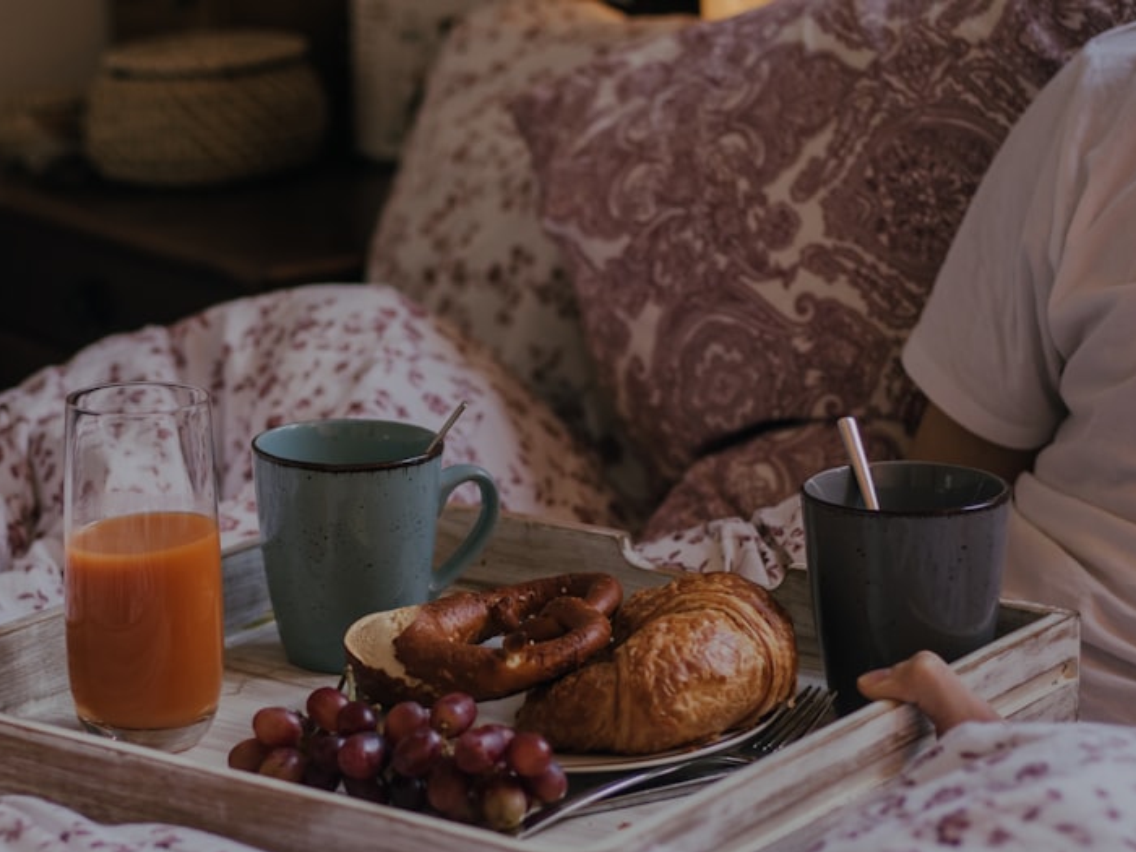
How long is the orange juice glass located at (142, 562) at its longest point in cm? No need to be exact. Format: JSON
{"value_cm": 14}

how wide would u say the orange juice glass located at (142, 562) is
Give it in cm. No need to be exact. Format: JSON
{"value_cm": 6}

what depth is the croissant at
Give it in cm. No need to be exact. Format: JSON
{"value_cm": 109}

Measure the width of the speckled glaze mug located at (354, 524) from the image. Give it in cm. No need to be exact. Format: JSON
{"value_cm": 10}

